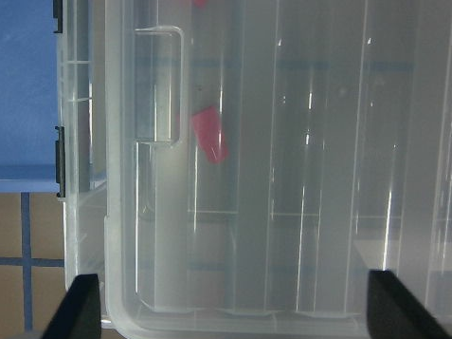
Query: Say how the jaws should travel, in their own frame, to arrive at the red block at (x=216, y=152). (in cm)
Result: 0.2 to the left; 3.1 up; 9.4 forward
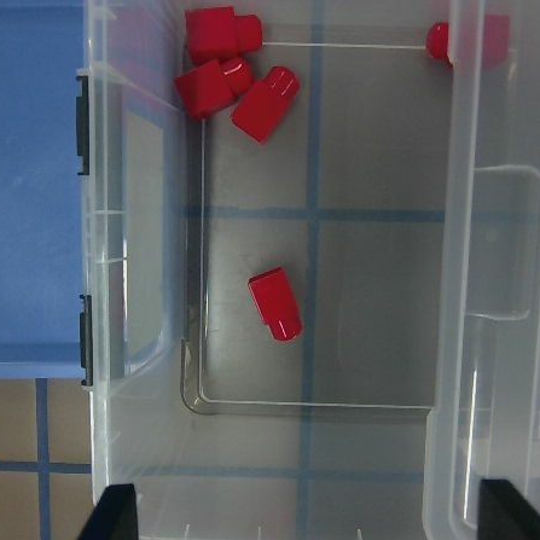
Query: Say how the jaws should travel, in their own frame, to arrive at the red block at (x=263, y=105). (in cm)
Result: 1.2 to the left; 16.8 up; 28.8 forward
